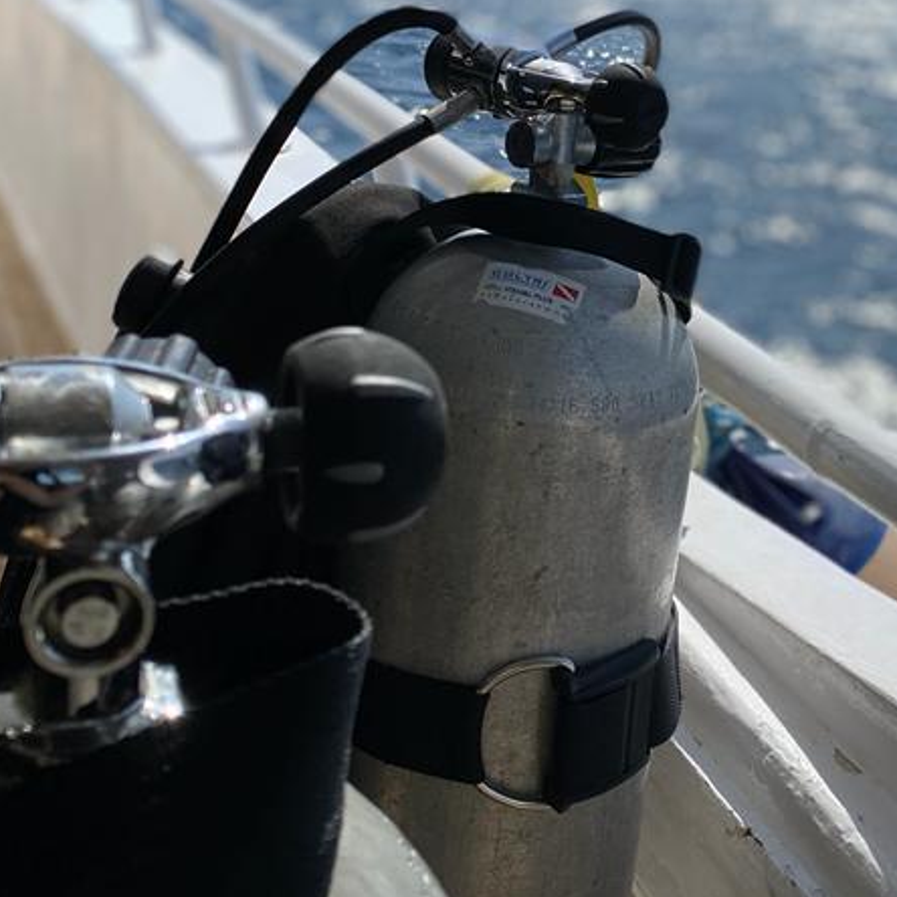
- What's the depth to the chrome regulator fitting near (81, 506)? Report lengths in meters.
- I'd estimate 0.638m.
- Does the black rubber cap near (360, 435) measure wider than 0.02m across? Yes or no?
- Yes
